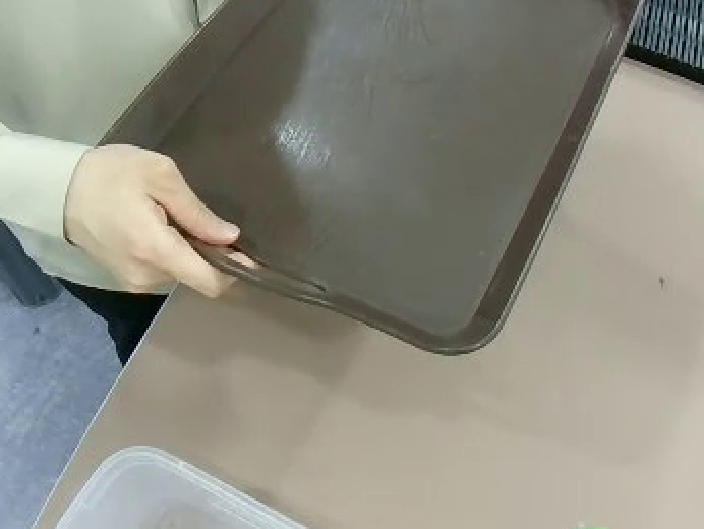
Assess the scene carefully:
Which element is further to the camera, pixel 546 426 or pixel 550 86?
pixel 546 426

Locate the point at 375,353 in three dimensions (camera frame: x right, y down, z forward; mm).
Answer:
(20, 75, 623)

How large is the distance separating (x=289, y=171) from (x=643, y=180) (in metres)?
0.405

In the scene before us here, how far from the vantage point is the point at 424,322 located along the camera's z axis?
17.27 inches

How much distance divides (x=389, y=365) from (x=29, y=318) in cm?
124.8

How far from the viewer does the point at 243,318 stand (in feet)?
2.097

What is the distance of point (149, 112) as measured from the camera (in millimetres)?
504

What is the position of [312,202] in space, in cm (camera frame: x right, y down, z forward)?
(-2.6, -4.1, 48.5)

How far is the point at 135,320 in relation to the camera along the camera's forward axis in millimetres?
829

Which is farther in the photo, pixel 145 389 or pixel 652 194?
pixel 652 194

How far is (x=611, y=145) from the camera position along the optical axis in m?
0.734

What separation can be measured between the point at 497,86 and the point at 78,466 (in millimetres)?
453

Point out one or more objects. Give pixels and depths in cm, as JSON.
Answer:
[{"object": "box", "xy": [131, 517], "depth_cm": 53.5}]

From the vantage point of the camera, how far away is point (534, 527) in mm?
549

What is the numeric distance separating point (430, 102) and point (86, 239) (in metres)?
0.255

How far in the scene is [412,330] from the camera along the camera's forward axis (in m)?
0.419

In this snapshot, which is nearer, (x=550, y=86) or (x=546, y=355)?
(x=550, y=86)

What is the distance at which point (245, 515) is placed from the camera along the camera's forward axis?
0.471 metres
